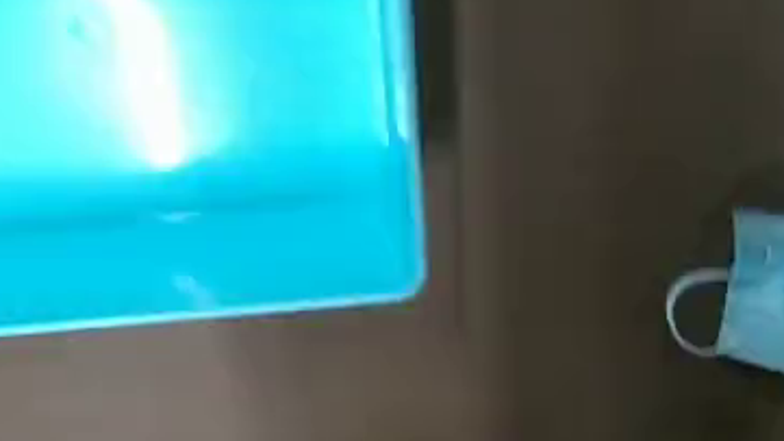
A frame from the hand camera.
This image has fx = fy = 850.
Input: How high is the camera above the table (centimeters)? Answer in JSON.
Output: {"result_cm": 43.7}
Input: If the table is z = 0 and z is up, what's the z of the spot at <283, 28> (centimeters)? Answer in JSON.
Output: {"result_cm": 0.0}
